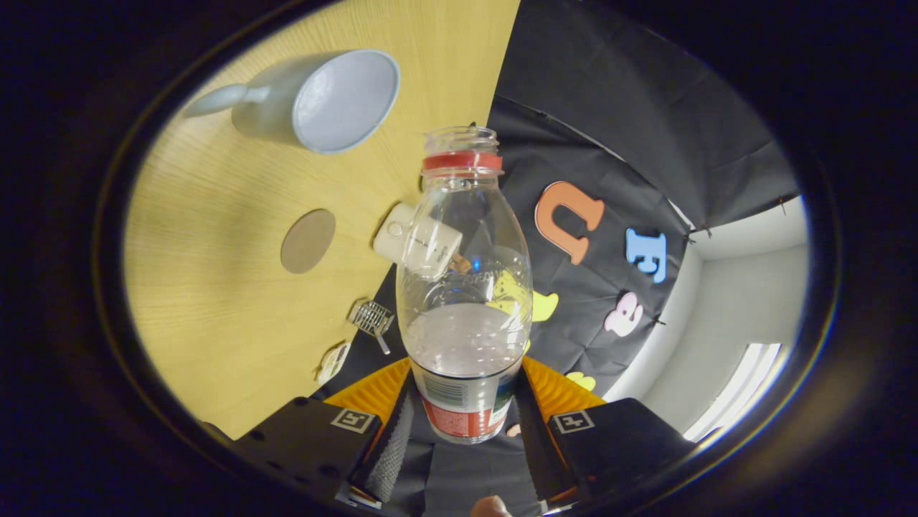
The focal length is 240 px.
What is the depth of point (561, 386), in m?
0.095
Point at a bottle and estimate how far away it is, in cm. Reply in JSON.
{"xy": [463, 281], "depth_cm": 8.8}
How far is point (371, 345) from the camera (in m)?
0.796
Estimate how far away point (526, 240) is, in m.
0.877
